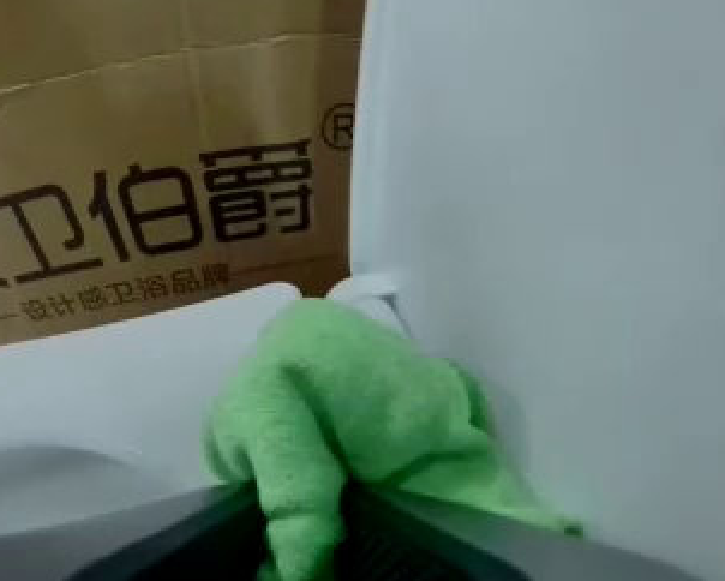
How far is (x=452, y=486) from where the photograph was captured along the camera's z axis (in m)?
0.111

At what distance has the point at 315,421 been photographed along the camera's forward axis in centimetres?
10.2

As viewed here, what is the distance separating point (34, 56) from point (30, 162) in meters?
0.071

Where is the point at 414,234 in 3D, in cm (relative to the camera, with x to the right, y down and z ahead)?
(2.0, -2.2, 14.4)

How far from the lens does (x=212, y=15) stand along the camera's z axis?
17.2 cm

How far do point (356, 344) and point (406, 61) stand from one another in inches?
3.98

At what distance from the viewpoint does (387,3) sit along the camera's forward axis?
0.118 m

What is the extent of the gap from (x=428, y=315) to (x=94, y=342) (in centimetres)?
16.9

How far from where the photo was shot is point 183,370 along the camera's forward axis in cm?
15.4

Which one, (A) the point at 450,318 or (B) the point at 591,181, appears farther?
(A) the point at 450,318

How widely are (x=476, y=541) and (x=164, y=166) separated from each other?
0.851 ft

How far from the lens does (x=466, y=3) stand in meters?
0.088

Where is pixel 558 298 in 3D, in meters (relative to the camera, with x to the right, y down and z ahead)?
(0.048, 0.002, 0.085)

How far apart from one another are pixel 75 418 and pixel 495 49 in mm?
213

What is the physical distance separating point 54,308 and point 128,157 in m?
0.158

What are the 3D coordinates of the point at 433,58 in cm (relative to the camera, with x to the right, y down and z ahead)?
(2.5, -7.4, 10.8)

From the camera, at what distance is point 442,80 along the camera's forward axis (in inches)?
4.23

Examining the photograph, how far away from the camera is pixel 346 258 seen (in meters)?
0.326

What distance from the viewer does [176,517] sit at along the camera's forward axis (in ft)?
0.230

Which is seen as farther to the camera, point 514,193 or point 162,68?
point 162,68

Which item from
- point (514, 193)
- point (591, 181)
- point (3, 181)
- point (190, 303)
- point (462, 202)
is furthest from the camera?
point (190, 303)

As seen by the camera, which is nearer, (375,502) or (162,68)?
(375,502)

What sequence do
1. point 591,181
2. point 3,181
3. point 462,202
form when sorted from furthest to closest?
point 3,181
point 462,202
point 591,181
